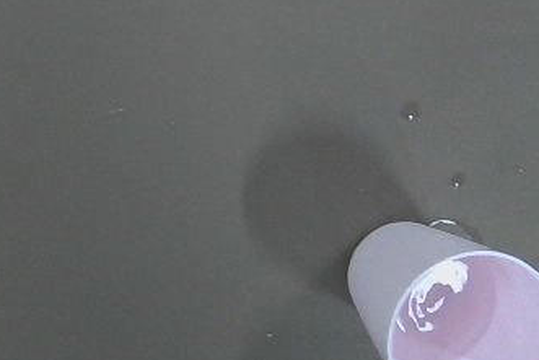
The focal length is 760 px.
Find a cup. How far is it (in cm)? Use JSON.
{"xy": [460, 316], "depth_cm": 38.1}
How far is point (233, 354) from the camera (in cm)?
39.7
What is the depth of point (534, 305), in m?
0.34
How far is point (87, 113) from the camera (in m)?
0.38
